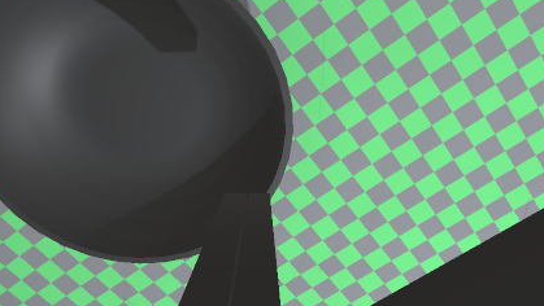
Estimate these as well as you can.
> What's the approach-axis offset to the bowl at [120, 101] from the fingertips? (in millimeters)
About 57 mm
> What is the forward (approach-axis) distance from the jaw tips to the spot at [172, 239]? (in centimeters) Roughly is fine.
About 4 cm
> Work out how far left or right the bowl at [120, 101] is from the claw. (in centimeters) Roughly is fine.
6 cm left
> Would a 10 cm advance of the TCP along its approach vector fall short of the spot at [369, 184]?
No
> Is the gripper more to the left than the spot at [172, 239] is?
No
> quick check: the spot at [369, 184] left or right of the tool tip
Right
